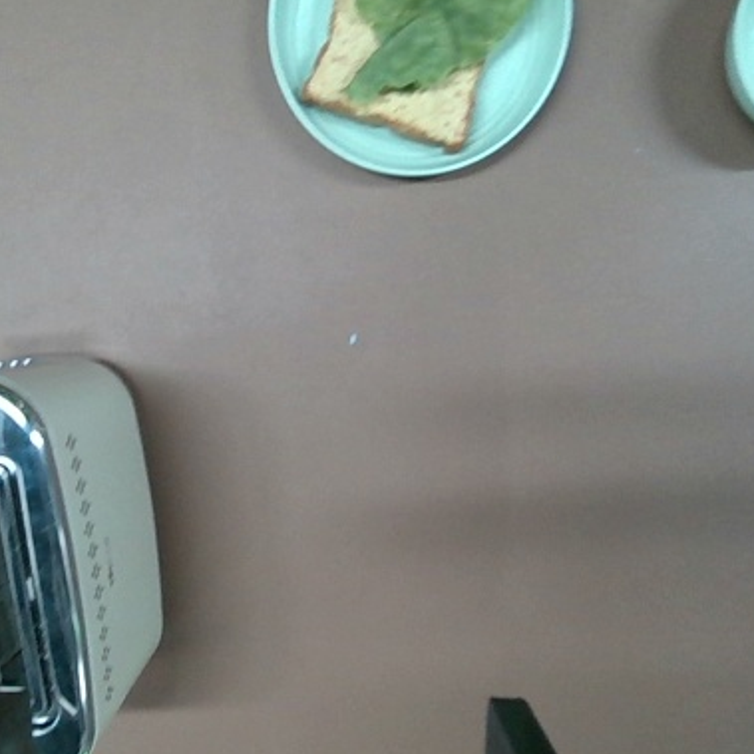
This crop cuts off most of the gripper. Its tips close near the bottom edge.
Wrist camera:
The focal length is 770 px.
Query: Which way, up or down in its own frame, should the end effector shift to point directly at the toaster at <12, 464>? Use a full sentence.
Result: In the gripper frame, pointing straight at the toaster at <12, 464> requires the gripper to move up.
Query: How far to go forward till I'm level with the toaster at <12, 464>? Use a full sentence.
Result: For the fingertips to be even with the toaster at <12, 464>, the arm must advance 257 mm.
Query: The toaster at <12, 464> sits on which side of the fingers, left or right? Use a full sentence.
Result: The toaster at <12, 464> is positioned to the gripper's left.
